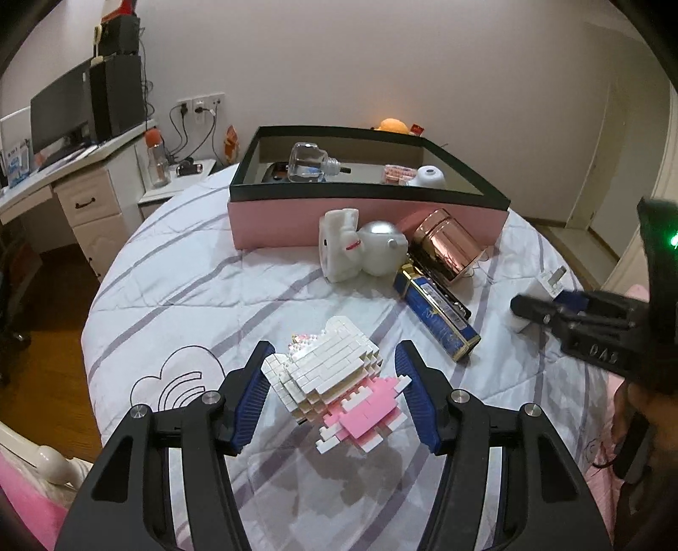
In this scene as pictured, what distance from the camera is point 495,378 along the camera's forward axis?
13.7cm

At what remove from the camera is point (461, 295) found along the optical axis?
0.194 m

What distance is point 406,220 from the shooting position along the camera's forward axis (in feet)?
0.716

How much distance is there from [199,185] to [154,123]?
107.4 cm

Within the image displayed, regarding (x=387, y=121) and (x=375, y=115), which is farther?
(x=375, y=115)

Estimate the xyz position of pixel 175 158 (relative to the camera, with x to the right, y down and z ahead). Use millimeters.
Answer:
(-799, -612, 1047)

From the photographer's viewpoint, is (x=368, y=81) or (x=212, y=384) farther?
(x=368, y=81)

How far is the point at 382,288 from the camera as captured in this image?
192 mm

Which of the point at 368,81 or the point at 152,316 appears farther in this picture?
the point at 368,81

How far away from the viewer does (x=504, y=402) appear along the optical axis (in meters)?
0.124

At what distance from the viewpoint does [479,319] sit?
0.576 feet

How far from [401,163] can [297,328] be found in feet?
1.145

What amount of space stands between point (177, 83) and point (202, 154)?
0.413 m

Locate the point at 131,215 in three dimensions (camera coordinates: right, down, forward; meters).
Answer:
(-0.778, -0.246, 0.764)

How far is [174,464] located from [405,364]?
12.4cm

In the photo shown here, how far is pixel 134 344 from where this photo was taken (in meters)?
0.131

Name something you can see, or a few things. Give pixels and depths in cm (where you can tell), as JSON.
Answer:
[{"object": "silver-white sphere", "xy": [382, 250], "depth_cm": 17.9}, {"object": "clear bottle", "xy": [306, 163]}, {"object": "desk", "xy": [84, 156]}, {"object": "open pink box", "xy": [363, 224]}, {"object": "rose-gold cylinder", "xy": [448, 243], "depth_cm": 18.1}, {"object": "blue-and-gold box", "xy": [441, 318], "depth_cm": 15.7}]

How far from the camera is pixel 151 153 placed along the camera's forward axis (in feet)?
2.543
